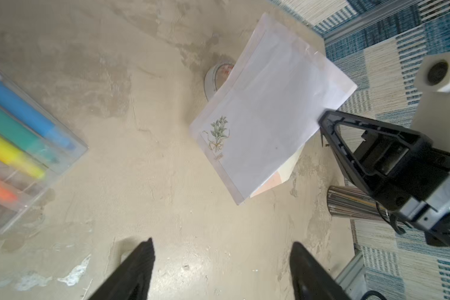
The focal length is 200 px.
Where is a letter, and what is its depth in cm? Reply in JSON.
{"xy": [268, 114], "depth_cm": 21.1}
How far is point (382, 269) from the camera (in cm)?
65.3
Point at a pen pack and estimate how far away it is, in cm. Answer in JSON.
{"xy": [4, 152], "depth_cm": 17.9}
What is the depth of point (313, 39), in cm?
67.8
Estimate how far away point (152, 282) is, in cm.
25.5
